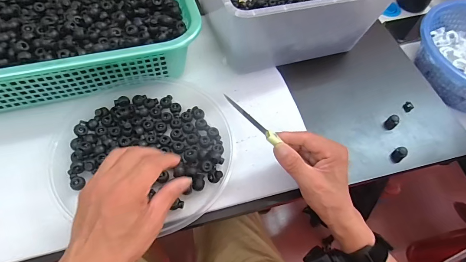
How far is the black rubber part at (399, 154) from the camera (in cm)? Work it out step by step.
Edge pixels: (391, 161), (406, 148)
Actual size ≈ 3.0 cm
Size in pixels = √((406 - 391)² + (161 - 148)²) = 20 px
Focal length ≈ 290 px
Distance from the camera = focal length · actual size / size in pixels = 290 · 3.0 / 20 = 43.5 cm
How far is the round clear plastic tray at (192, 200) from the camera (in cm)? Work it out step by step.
Edge pixels: (50, 153), (234, 153)
Actual size ≈ 25.5 cm
Size in pixels = 234 - 50 = 184 px
Distance from the camera = focal length · actual size / size in pixels = 290 · 25.5 / 184 = 40.2 cm
